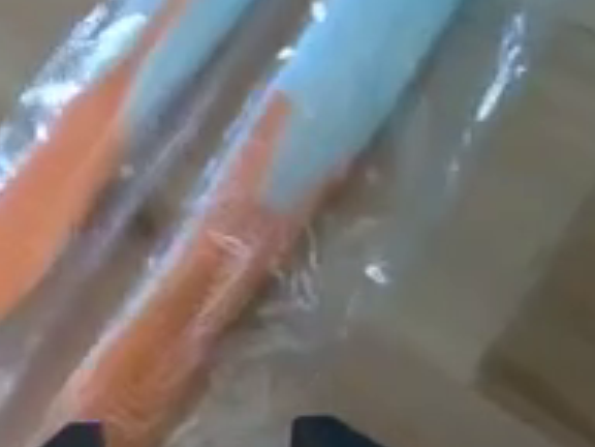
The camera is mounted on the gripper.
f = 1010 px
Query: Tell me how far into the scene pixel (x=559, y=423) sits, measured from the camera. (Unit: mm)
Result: 109
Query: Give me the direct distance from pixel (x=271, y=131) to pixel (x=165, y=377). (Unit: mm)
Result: 31
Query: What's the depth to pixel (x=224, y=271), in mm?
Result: 117
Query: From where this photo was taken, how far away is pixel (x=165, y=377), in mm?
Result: 114
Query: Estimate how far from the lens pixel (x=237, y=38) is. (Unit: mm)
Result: 130
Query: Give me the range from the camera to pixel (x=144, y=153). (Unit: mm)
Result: 125
